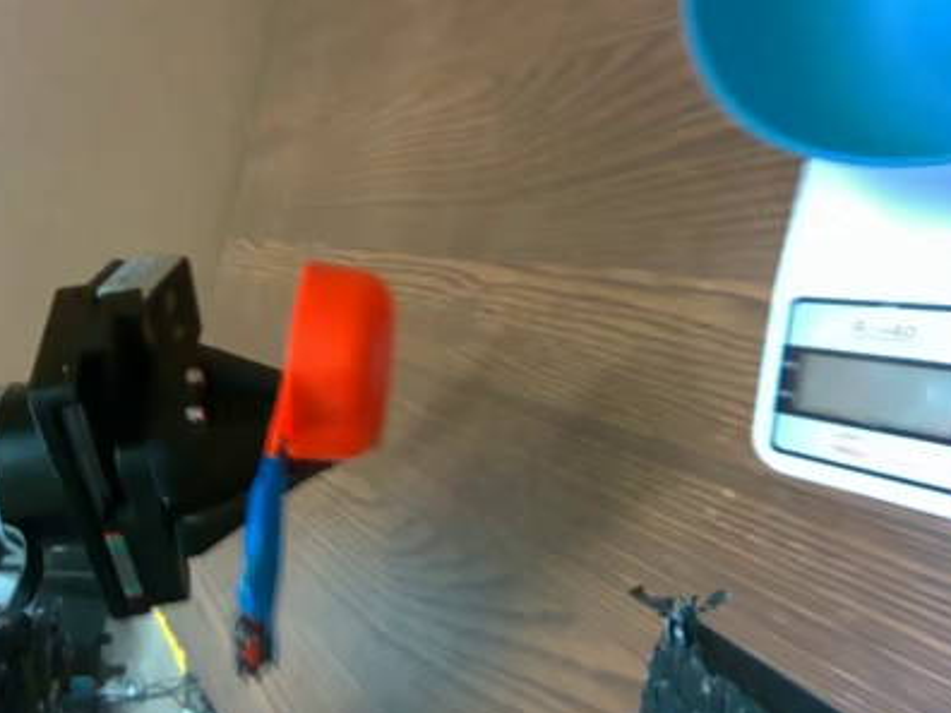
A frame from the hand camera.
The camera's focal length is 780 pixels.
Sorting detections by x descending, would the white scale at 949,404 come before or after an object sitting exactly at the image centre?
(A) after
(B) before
B
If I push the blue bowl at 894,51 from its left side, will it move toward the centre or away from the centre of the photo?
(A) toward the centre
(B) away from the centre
B
